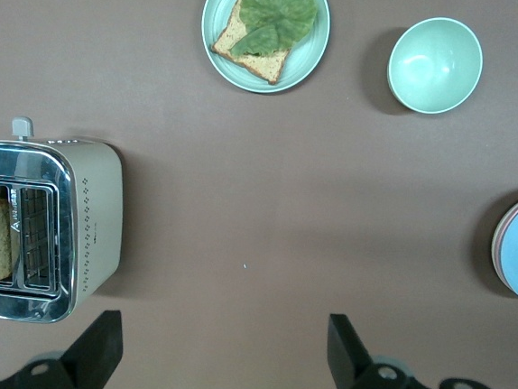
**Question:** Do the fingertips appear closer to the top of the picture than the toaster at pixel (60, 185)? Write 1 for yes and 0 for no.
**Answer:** 0.

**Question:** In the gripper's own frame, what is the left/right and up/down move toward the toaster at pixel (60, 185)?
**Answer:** Shift 22.8 centimeters to the left and 5.7 centimeters up.

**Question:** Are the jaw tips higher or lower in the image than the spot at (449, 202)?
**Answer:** The jaw tips are lower in the image.

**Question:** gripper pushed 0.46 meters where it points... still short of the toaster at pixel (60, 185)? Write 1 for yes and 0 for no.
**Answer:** 0

